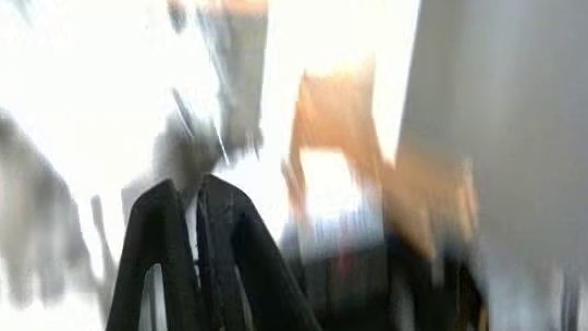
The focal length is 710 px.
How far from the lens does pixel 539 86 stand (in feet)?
1.27

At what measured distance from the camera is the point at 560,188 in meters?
0.37

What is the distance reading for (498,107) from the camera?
411 millimetres

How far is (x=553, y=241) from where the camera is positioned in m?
0.37

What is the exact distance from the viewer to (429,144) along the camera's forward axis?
457 millimetres

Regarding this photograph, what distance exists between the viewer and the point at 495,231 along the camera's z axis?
40.3cm

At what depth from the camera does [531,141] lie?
387 millimetres

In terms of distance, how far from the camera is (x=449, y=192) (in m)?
0.44
